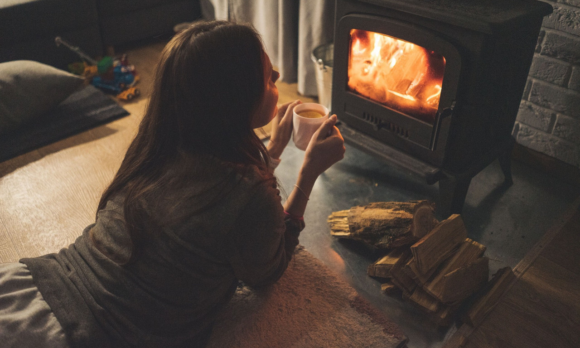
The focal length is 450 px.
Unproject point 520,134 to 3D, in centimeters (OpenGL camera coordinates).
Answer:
(93, 16, -178)

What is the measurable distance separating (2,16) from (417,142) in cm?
215

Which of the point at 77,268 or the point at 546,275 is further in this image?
the point at 546,275

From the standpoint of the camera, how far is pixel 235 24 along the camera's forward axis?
2.66 ft

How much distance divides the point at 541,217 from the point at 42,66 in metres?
2.20

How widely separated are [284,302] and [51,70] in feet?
5.31

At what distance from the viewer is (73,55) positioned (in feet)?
8.51

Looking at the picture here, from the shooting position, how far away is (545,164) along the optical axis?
176 cm

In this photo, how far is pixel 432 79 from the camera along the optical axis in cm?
139

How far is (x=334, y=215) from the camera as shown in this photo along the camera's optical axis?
1.53m

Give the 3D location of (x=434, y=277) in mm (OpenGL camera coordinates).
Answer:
(404, -288, -1241)

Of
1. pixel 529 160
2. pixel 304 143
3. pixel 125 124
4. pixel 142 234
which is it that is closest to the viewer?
pixel 142 234

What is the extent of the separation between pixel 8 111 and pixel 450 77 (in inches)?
72.6

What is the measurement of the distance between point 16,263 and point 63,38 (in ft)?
6.61

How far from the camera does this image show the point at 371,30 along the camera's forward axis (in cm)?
144

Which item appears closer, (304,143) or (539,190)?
(304,143)

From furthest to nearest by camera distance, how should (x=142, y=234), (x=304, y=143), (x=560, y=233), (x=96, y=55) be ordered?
(x=96, y=55)
(x=560, y=233)
(x=304, y=143)
(x=142, y=234)

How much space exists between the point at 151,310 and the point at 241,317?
377mm

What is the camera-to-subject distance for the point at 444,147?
1407 mm

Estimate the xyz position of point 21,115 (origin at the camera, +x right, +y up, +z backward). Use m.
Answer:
(-1.22, 0.27, -2.02)

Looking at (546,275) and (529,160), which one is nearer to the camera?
(546,275)

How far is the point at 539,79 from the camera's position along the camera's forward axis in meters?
1.62

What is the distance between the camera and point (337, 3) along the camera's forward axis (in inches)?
60.6
